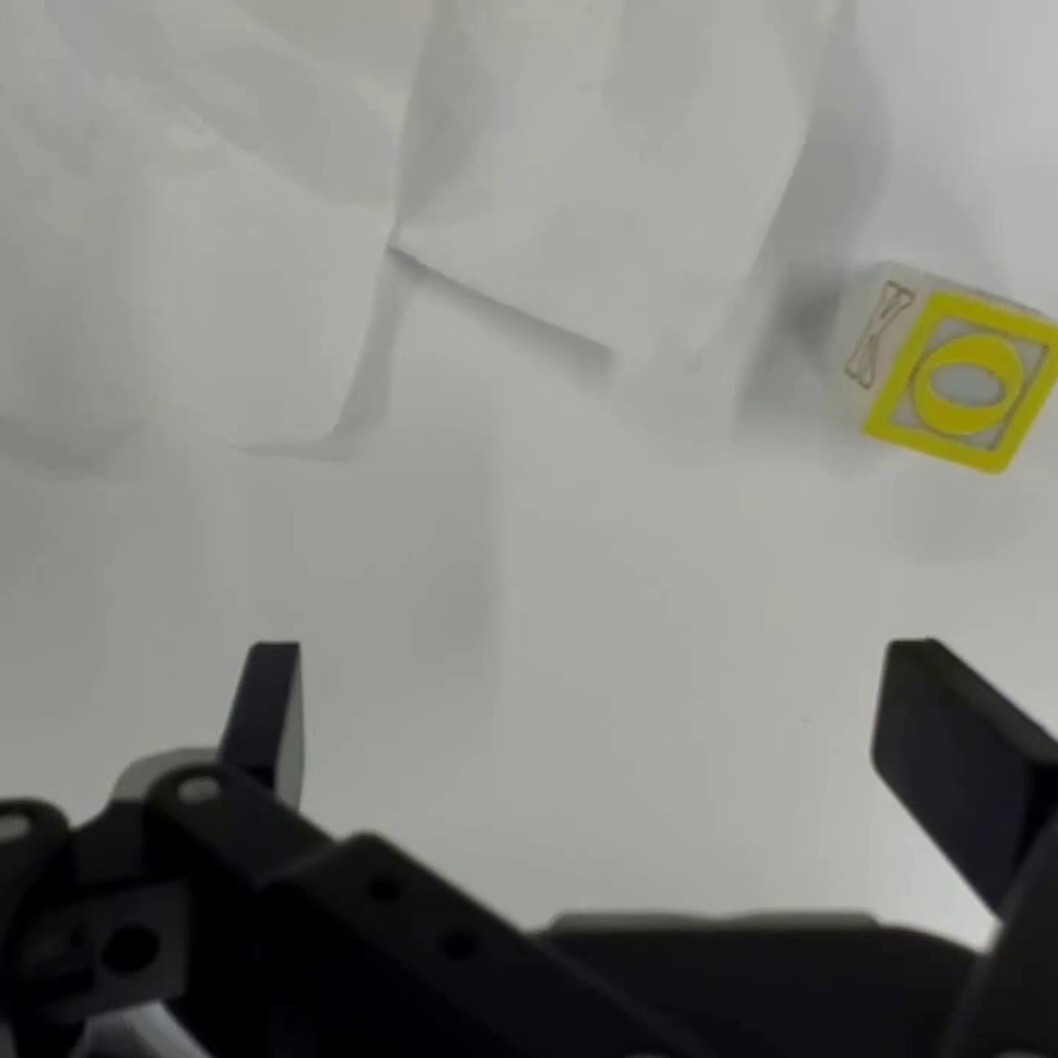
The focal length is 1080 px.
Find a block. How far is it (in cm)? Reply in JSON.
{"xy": [947, 354], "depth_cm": 20.5}
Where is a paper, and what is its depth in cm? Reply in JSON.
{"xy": [143, 171], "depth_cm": 22.9}
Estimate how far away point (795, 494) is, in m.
0.250
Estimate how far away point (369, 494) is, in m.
0.260
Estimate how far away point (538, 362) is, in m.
0.243
